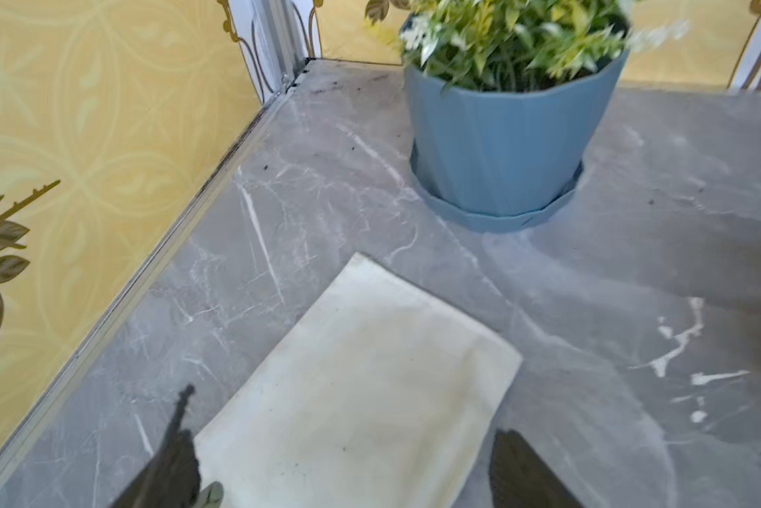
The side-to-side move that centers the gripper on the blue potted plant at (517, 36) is 94 millimeters right.
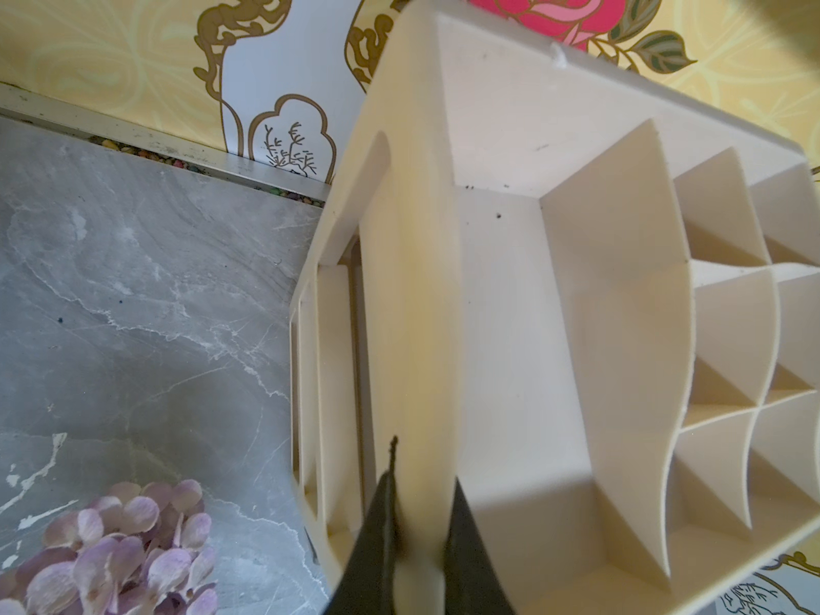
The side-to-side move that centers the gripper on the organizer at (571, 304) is 89 millimeters right.
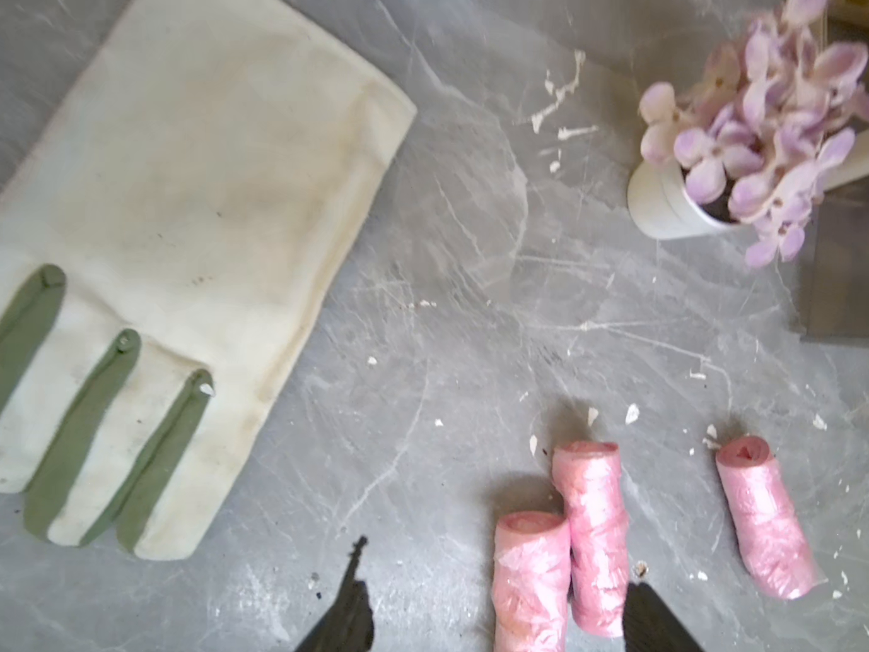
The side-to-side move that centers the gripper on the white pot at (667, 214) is 102 millimeters right.
